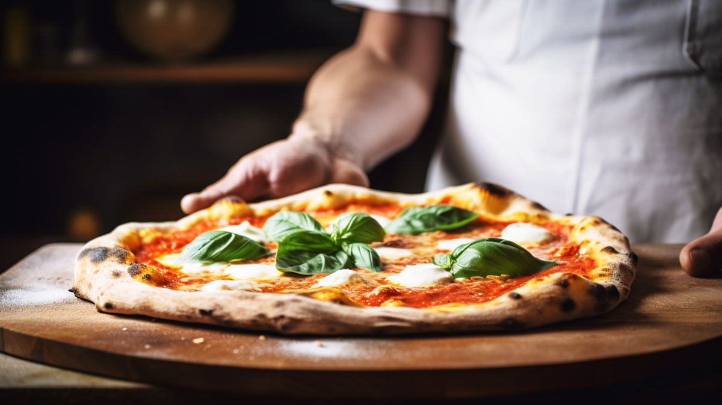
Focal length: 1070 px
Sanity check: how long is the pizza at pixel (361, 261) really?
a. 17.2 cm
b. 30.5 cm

b

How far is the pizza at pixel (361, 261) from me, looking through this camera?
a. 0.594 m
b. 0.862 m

a

